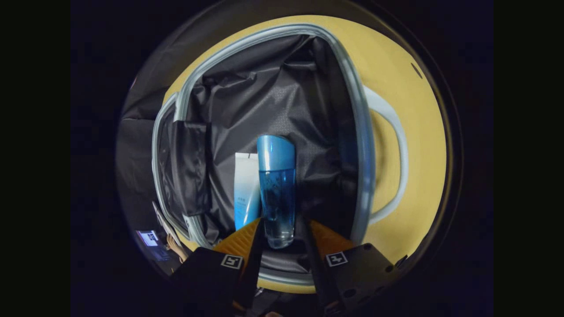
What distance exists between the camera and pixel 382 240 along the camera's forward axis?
0.548 ft

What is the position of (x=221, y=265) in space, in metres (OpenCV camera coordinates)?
(-0.032, 0.060, 0.060)

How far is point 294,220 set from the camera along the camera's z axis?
150mm

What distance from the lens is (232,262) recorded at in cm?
6.4

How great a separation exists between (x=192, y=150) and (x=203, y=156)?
0.023 m

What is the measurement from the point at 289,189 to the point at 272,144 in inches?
2.02

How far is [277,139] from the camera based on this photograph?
130 millimetres

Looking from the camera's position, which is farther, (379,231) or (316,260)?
(379,231)

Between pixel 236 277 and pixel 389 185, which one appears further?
pixel 389 185

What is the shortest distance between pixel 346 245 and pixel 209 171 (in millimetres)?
227

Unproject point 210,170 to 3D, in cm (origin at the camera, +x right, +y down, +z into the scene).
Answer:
(-11.6, -0.2, 22.4)

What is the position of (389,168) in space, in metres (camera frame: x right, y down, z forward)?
(0.156, -0.005, 0.163)

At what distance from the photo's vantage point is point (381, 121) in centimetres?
15.6

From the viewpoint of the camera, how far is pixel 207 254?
0.068m

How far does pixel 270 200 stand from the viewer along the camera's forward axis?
0.139m

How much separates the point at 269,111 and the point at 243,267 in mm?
184

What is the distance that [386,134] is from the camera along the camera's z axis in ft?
0.513

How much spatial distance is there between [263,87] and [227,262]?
21.9 centimetres

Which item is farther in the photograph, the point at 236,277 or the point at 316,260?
the point at 316,260

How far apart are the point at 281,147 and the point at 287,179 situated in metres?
0.034

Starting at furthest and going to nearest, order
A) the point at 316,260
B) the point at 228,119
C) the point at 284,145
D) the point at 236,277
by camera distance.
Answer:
the point at 228,119 > the point at 284,145 > the point at 316,260 > the point at 236,277

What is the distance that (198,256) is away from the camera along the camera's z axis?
0.063 metres

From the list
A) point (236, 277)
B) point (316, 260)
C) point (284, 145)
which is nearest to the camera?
point (236, 277)
